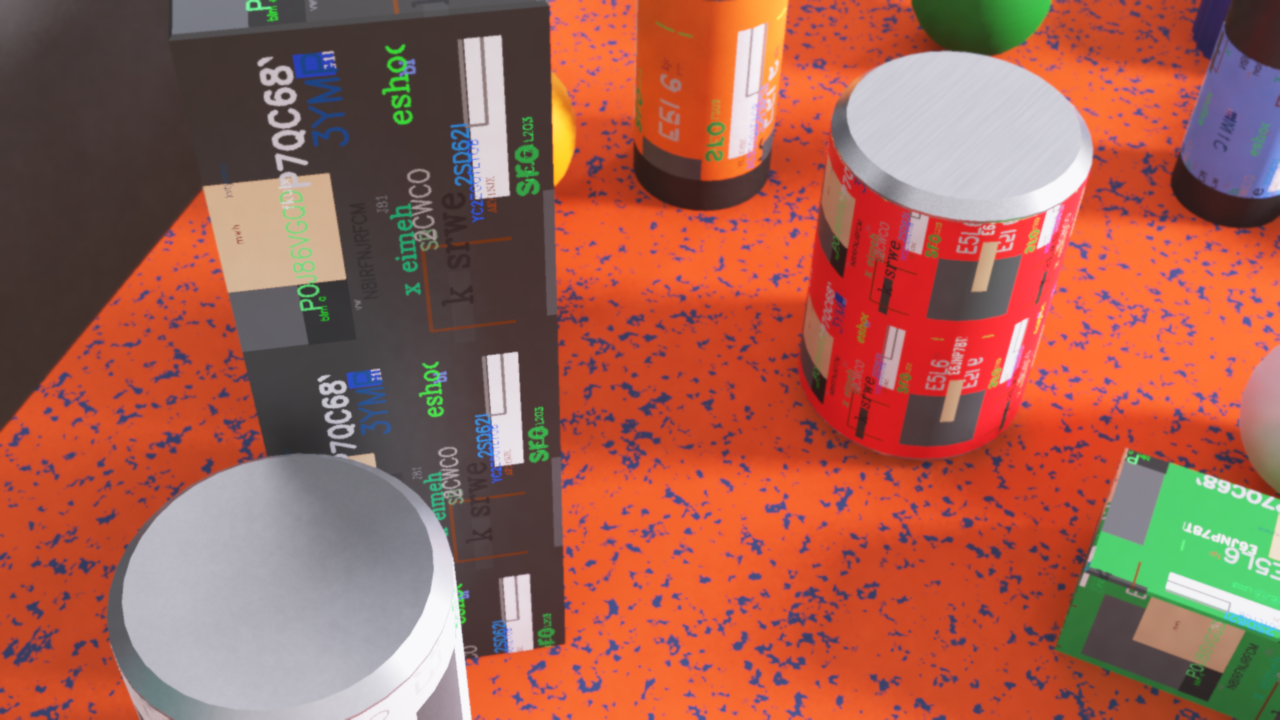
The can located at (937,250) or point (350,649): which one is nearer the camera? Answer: point (350,649)
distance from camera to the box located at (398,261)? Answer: 13.5 inches
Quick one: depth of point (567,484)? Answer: 19.8 inches
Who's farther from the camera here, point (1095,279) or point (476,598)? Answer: point (1095,279)
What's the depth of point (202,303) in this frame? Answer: 21.8 inches
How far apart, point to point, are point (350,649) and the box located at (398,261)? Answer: 3.2 inches
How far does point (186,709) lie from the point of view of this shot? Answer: 12.8 inches
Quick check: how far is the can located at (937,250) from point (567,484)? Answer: 5.5 inches
